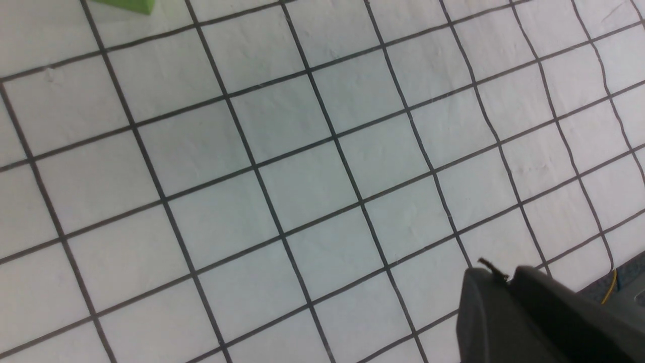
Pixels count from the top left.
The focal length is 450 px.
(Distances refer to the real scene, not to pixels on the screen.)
**Question:** Give me the direct distance from point 366,25 to point 117,264.
**Answer:** 18.5 cm

**Question:** Give me the direct distance from point 410,93 to point 382,89.
**Answer:** 1.7 cm

**Question:** Give me the direct distance from point 214,130 to point 358,239.
**Answer:** 9.7 cm

**Question:** Do you think point 358,239 or point 117,264 is closer to the camera?
**Answer:** point 117,264

